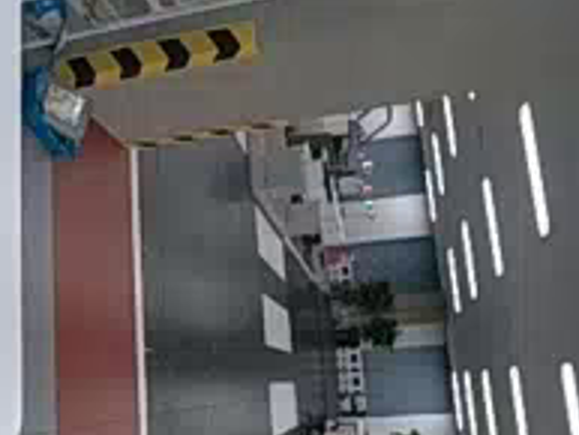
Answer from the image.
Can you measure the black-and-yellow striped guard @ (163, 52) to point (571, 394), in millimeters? Around 5058mm, point to point.
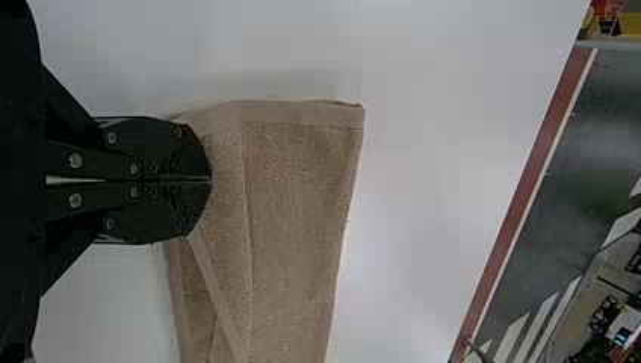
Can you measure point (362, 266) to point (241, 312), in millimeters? Around 153mm, point to point.
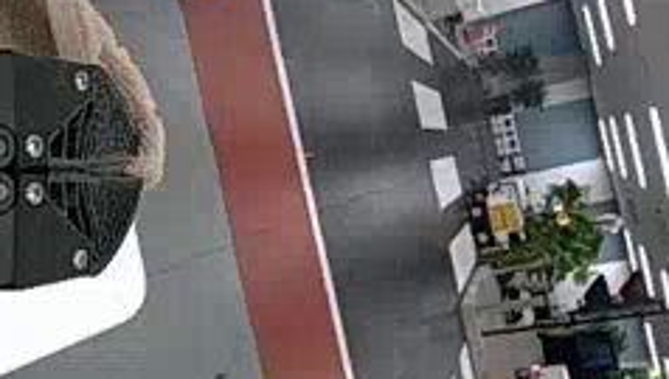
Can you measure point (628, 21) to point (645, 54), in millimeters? Around 713mm, point to point.
